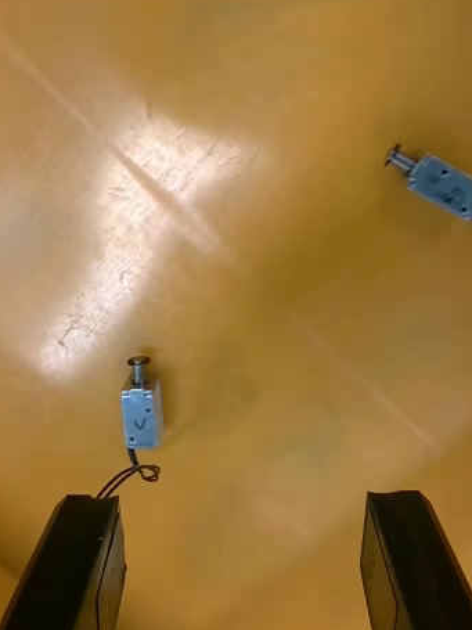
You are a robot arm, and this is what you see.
Of the pair pixel x=103, y=111 and pixel x=4, y=594, the one farther out is pixel x=4, y=594.
From where the picture was taken, pixel x=53, y=357 is about 0.184 m away.
The camera is separated from pixel x=384, y=382 by 0.177 m.
The estimated depth of pixel x=62, y=452 from the camera is 0.198 m.
Seen from the camera, pixel x=281, y=193 lies at a depth of 0.156 m.
Pixel x=53, y=357 and pixel x=62, y=452 are 0.037 m apart.
